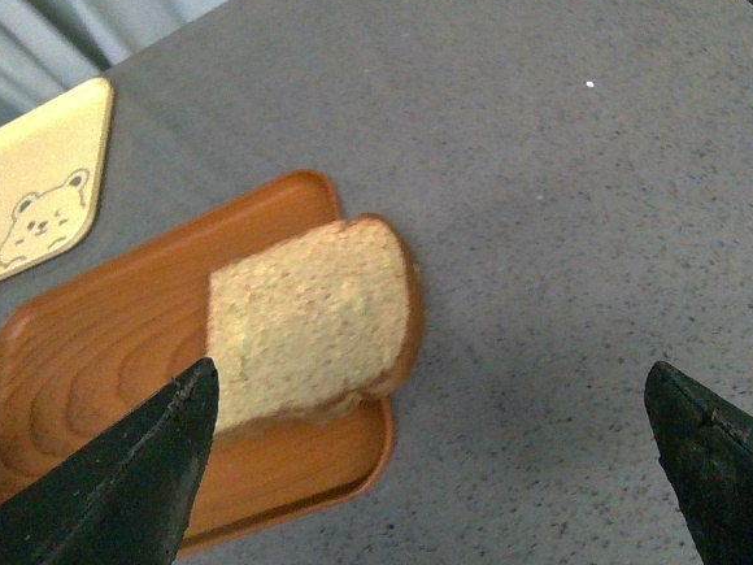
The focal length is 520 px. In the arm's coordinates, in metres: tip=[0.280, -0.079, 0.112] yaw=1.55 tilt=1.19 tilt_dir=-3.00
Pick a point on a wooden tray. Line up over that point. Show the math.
Wooden tray: at (94, 344)
Spot straight below the gripper: (545, 524)
Gap right in the image ≈ -0.304 m
Gap up in the image ≈ 0.130 m
Image right, in the arm's axes = (cos(yaw), sin(yaw)) = (cos(1.55), sin(1.55)) = (0.021, 1.000)
Image up, in the arm's axes = (-sin(yaw), cos(yaw)) = (-1.000, 0.021)
Move = gap right × image right + gap up × image up = -0.304 × (0.021, 1.000) + 0.130 × (-1.000, 0.021) = (-0.136, -0.301) m
Target = tip + move = (0.280, -0.079) + (-0.136, -0.301) = (0.144, -0.380) m
Length of the move = √((-0.136)² + (-0.301)²) = 0.330 m
Lined up already (within 0.02 m)? 0.330 ≥ 0.02, so no
